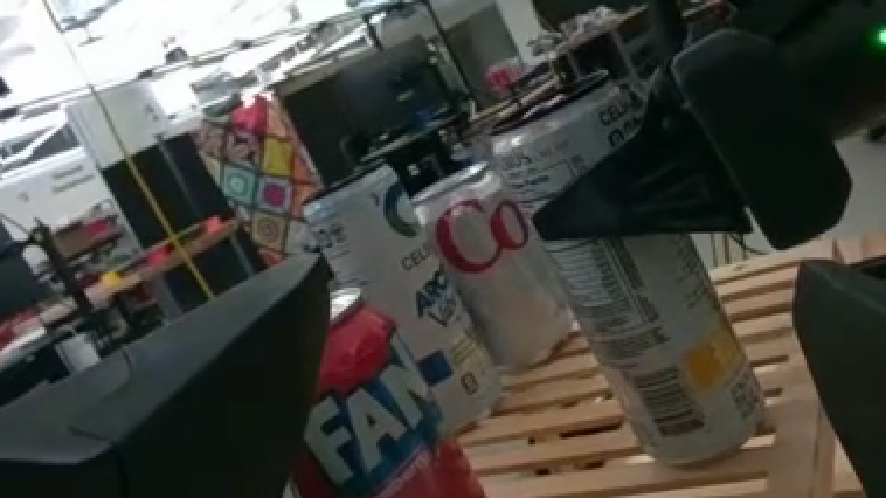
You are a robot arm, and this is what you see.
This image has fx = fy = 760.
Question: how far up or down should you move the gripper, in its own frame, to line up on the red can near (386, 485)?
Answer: In the gripper's frame, the red can near (386, 485) sits relative to its pointing line, up or down, at 14.1 centimeters down.

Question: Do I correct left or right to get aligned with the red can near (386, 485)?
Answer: To bring the tool in line with the red can near (386, 485), nudge it left.

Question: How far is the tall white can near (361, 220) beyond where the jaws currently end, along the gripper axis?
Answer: Looking down the gripper's axis, the fingertips are behind the tall white can near (361, 220) by 27.6 centimeters.

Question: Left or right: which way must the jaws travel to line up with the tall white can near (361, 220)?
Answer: In the photo, the tall white can near (361, 220) is found to the left of the gripper.

